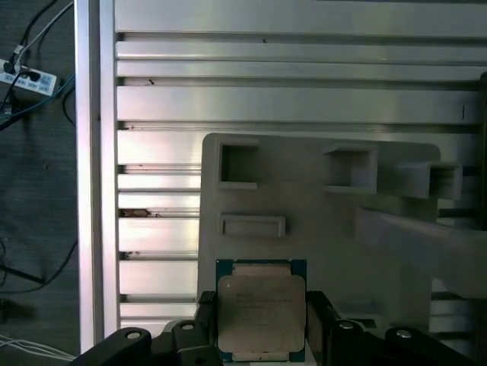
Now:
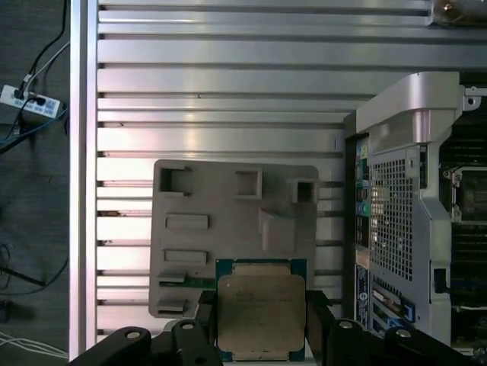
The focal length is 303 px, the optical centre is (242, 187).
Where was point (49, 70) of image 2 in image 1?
[43, 41]
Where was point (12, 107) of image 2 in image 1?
[2, 82]
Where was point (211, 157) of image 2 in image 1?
[284, 131]
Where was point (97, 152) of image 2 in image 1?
[117, 122]
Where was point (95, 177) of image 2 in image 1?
[115, 159]
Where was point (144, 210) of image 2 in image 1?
[185, 208]
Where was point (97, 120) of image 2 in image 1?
[116, 76]
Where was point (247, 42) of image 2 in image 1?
out of view
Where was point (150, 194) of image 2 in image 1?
[195, 185]
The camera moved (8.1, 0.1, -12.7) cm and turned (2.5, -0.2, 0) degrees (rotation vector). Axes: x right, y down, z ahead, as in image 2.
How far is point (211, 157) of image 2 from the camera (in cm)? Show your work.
Same point in image 1: (284, 131)
Lens distortion: small
With the camera's turn undone = (284, 131) rotated by (-2.5, 0.2, 0) degrees = (285, 145)
Shift in x = 285 - 211 = 74 px
Pixels from centre = 285 - 242 = 43 px
Depth = (focal length * move right - pixels from centre * move ahead) / shift = (303 * 8.1 - 43 * (-12.7)) / 74 = (2454.3 - (-546.1)) / 74 = 3000.4 / 74 = 40.5 cm
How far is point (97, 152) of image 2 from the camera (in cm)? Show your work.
Same point in image 1: (117, 122)
Lens distortion: small
With the camera's turn undone = (117, 122) rotated by (-2.5, 0.2, 0) degrees = (119, 136)
Shift in x = 119 - 97 = 22 px
Pixels from centre = 119 - 242 = -123 px
Depth = (focal length * move right - pixels from centre * move ahead) / shift = (303 * 8.1 - (-123) * (-12.7)) / 22 = (2454.3 - 1562.1) / 22 = 892.2 / 22 = 40.6 cm
